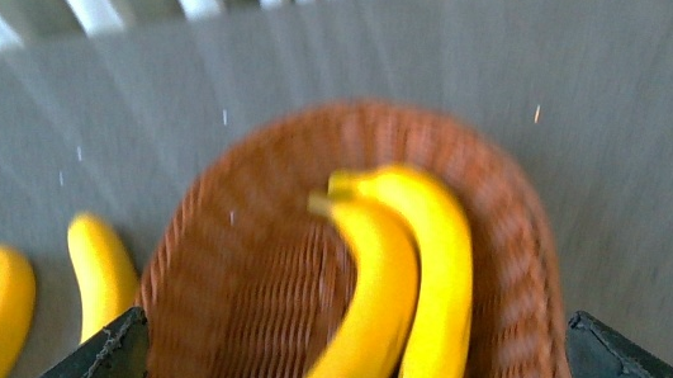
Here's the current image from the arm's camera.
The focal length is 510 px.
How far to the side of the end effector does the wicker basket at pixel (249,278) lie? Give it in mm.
Left: 56 millimetres.

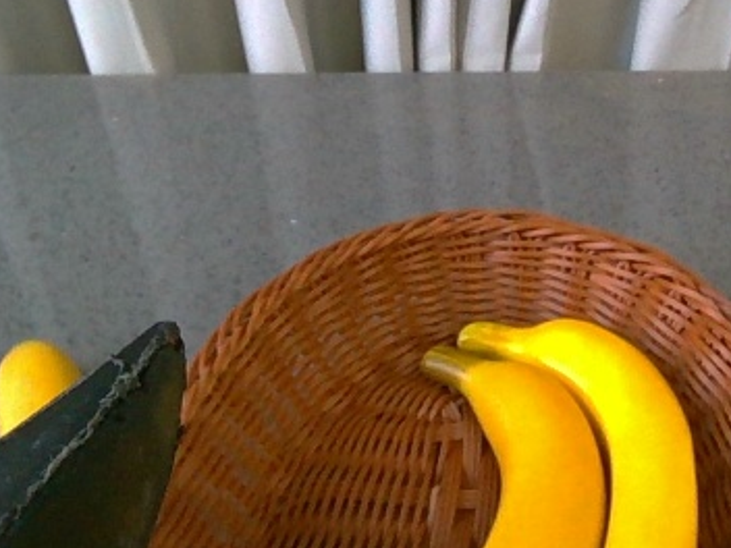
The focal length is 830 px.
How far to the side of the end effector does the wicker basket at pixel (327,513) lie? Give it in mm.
Left: 61 millimetres.

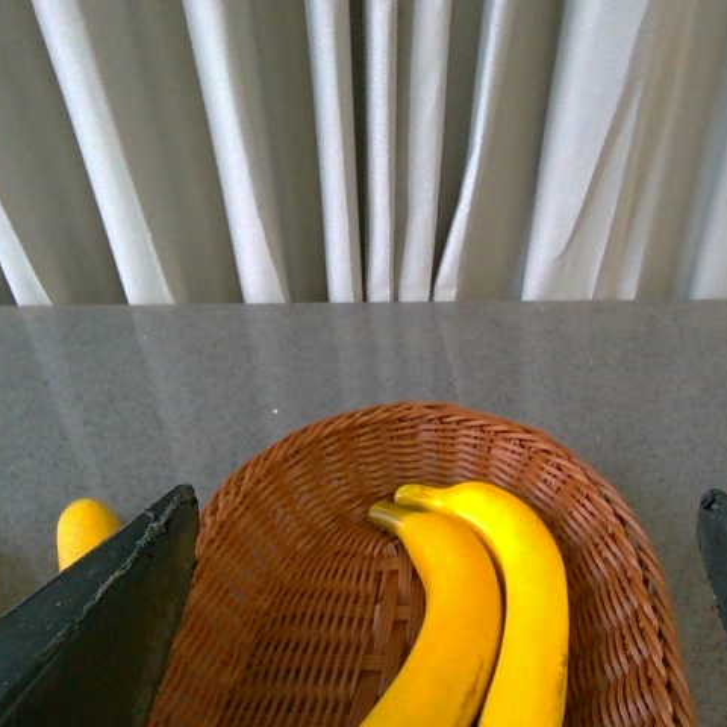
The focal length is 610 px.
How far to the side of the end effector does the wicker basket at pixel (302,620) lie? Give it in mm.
Left: 61 millimetres.

